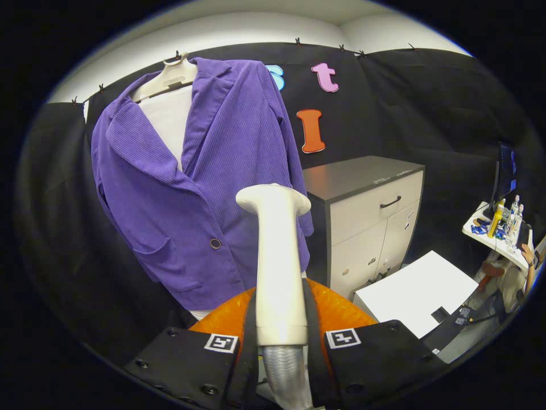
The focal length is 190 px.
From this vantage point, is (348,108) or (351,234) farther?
(348,108)

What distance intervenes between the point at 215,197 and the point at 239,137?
0.139 meters

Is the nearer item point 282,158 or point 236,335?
point 236,335

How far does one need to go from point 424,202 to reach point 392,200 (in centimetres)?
86.3

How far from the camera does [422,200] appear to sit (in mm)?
1047

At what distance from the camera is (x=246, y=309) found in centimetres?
9.5

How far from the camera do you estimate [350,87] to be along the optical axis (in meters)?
1.000

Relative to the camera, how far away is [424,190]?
3.327ft

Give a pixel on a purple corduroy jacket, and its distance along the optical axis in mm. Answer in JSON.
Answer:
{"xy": [198, 188], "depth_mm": 319}

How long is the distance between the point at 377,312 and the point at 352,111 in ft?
4.503

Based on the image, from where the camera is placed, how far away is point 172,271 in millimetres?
344

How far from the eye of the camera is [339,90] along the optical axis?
0.997 meters

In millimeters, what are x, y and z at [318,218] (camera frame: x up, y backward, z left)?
(-40, -484, -122)

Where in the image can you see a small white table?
(476, 222)

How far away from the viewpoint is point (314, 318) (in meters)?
0.077

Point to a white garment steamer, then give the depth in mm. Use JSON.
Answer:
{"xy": [277, 250], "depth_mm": 131}

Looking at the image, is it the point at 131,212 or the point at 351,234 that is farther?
the point at 351,234

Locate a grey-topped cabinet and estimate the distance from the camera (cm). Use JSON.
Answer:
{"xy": [368, 210], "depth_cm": 51.1}

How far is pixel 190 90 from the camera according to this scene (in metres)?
0.281

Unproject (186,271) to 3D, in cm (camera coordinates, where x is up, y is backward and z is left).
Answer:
(-16.6, -35.5, 19.3)

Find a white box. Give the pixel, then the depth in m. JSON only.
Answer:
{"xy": [417, 293], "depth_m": 0.527}

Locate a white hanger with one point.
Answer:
(170, 80)

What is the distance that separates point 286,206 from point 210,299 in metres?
0.385
